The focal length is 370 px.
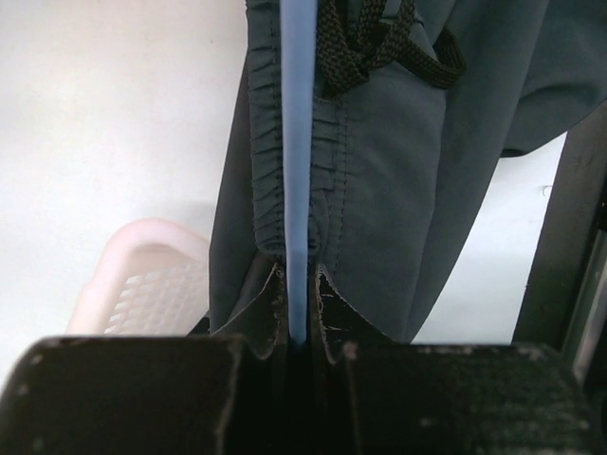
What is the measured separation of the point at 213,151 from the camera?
293 mm

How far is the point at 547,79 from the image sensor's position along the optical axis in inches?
7.85

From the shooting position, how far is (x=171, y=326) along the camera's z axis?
294mm

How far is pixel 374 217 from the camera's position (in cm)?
17.3

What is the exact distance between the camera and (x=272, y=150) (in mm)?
145

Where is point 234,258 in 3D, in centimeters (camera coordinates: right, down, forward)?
(-3.2, 1.2, 16.6)

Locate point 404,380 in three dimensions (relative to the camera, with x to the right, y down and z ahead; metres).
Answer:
(0.009, 0.013, 0.033)

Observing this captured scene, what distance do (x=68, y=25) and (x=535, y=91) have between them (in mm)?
349

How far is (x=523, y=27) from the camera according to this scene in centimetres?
18.3

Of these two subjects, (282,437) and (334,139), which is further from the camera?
(334,139)

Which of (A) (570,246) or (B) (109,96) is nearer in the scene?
(A) (570,246)

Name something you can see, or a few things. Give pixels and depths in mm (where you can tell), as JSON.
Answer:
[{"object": "gathered waistband", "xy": [332, 161], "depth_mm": 163}, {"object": "hanger wire", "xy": [298, 142]}]

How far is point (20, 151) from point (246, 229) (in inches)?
12.07

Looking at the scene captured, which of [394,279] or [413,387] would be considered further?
[394,279]

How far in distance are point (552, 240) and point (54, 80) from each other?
16.26 inches

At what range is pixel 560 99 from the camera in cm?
20.4

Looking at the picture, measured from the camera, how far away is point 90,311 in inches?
8.58

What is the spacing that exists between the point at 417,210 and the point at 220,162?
17.2 cm
